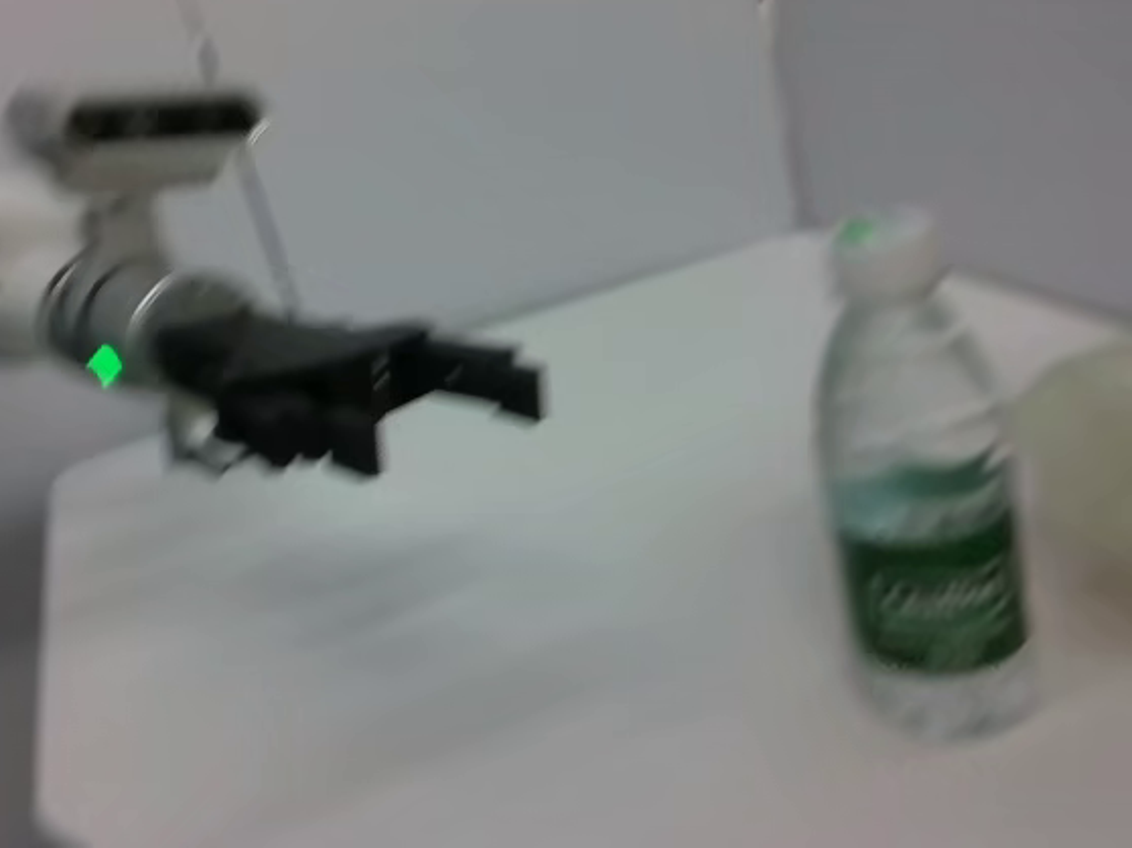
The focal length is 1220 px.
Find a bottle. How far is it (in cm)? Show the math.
Pixel: (917, 481)
Edge pixels: (874, 215), (961, 735)
Size in pixels = √((961 − 874)² + (735 − 215)²) = 527 px
True size ≈ 17.6 cm
Distance from the camera = focal length × true size / size in pixels = 1220 × 17.6 / 527 = 40.7 cm
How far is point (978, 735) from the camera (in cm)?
41.1
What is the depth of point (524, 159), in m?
0.900
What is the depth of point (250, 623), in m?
0.588
